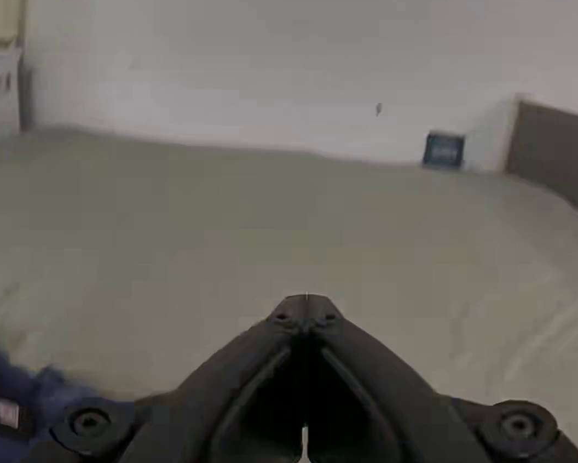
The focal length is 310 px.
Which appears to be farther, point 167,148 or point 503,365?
point 167,148

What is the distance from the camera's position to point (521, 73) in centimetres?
94.7

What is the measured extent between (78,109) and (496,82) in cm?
180.0

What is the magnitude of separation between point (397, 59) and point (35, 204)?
1200 mm

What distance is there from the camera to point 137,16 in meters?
0.916

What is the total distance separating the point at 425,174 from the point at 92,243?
1.024m

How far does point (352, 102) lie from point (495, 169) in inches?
26.75

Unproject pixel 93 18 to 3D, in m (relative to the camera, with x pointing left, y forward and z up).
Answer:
(0.842, 0.911, 0.812)

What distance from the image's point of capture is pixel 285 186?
0.803 m

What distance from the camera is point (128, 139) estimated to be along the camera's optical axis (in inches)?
42.71

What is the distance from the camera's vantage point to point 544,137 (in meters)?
0.792

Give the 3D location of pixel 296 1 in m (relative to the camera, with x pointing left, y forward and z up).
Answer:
(-0.018, 0.885, 0.799)

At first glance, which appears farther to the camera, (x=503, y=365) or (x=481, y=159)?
(x=481, y=159)

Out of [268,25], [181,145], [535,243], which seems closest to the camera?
[535,243]

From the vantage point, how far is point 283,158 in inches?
41.13

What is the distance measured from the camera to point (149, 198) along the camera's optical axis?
0.644 meters

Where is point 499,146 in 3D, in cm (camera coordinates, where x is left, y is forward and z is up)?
(-88.5, 107.4, 31.5)

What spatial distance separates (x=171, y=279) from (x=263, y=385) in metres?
0.392

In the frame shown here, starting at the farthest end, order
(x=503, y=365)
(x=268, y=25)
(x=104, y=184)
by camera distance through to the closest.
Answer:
1. (x=268, y=25)
2. (x=104, y=184)
3. (x=503, y=365)

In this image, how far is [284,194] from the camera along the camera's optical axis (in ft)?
2.475

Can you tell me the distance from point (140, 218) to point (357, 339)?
568 millimetres

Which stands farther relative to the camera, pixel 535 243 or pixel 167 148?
pixel 167 148

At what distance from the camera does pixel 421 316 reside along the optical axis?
405 millimetres
